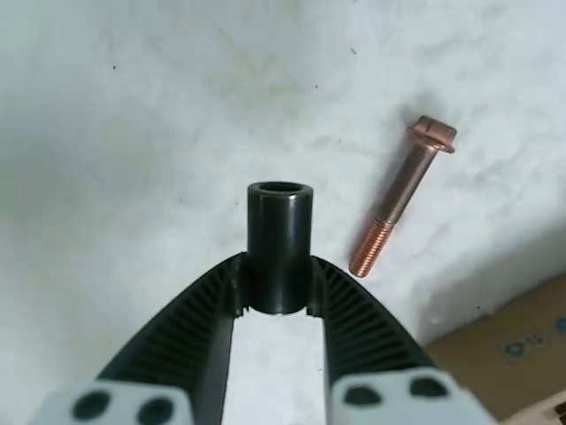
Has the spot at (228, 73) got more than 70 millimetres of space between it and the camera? yes
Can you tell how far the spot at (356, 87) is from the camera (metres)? 0.156 metres
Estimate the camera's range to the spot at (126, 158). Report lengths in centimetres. 16.3 centimetres
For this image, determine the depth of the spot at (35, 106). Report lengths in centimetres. 15.6 centimetres
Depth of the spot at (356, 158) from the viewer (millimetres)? 165 millimetres
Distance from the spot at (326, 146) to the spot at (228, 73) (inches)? 1.9 inches
